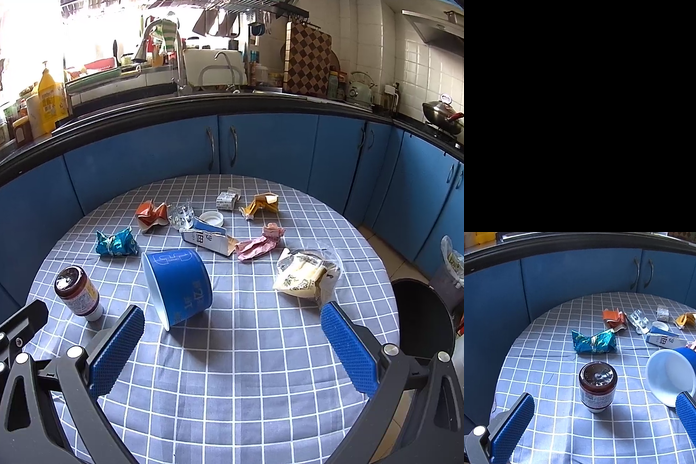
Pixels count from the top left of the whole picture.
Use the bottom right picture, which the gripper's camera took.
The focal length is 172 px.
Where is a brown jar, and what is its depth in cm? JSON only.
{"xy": [597, 386], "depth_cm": 18.0}
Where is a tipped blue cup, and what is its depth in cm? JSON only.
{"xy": [675, 375], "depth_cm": 26.3}
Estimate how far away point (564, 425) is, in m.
0.206
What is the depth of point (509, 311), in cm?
37.9
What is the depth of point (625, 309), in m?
0.441
